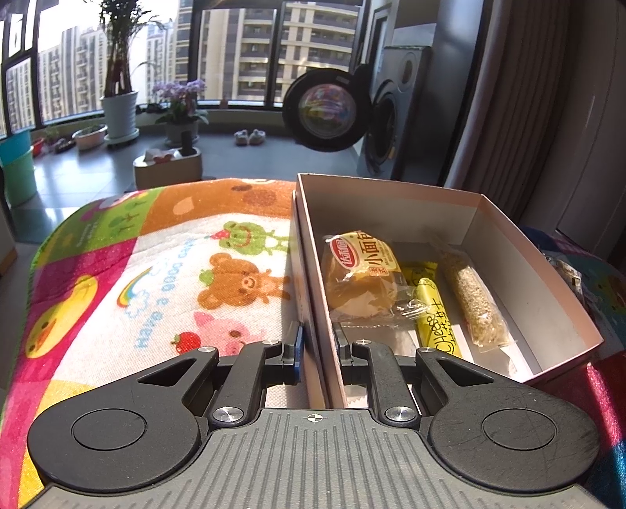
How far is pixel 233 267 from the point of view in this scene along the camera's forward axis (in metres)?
0.226

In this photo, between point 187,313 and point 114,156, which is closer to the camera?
point 187,313

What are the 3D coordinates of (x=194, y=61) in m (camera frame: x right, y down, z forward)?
(-1.004, -1.622, 1.857)

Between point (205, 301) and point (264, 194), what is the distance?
0.162 m

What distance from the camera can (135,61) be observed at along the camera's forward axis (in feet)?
5.446

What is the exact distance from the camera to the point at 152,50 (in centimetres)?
171.1

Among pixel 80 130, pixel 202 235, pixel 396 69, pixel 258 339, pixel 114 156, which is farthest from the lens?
pixel 80 130

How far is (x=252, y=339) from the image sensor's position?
0.595 feet

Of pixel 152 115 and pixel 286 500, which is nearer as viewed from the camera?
pixel 286 500

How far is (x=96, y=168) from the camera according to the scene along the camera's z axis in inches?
60.05

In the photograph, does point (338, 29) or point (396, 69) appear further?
point (338, 29)

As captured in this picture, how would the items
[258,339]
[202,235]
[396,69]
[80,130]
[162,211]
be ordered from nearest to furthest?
1. [258,339]
2. [202,235]
3. [162,211]
4. [396,69]
5. [80,130]

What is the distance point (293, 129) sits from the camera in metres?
1.557

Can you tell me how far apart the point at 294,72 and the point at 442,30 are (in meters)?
1.656

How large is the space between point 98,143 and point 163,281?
8.424 feet

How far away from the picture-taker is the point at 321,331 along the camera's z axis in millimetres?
119

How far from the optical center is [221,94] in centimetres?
214.3

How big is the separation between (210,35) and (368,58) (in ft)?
4.282

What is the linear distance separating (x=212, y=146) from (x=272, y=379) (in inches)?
83.35

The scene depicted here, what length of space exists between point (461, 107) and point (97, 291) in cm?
91.7

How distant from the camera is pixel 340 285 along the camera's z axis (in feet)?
0.607

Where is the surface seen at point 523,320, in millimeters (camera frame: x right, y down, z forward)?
(181, 54, 204)

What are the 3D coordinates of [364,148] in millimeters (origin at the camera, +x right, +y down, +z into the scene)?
(286, -653, 1644)
